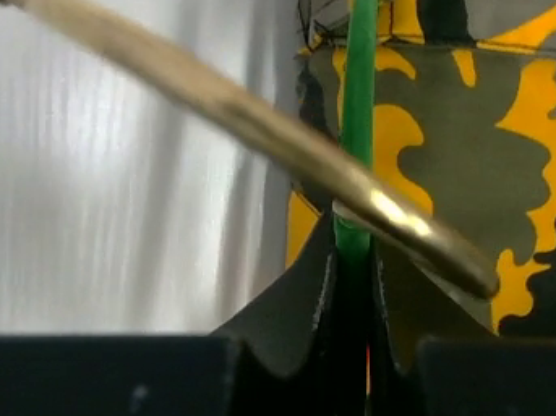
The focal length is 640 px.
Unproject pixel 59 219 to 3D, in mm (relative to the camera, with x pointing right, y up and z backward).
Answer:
(-72, -3, -224)

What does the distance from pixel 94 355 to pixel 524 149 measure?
0.185 metres

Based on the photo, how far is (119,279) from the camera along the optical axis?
0.764 ft

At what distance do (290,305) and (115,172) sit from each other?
14.5 centimetres

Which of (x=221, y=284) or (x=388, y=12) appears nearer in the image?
(x=388, y=12)

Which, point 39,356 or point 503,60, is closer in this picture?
point 39,356

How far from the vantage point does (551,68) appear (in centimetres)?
18.9

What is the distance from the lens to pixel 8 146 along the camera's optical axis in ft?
0.707

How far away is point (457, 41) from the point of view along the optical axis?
0.194 metres

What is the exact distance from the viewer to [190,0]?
23.2 centimetres

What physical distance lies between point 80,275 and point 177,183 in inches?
1.76

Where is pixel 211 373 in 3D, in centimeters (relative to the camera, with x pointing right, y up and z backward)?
(-0.3, -0.9, -3.5)

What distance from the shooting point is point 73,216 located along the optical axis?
22.5 centimetres

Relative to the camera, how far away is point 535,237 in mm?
199

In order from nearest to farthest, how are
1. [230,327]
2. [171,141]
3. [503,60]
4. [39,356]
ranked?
[39,356] < [230,327] < [503,60] < [171,141]

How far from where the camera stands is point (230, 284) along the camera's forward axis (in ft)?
0.815

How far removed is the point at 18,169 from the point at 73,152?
17 mm
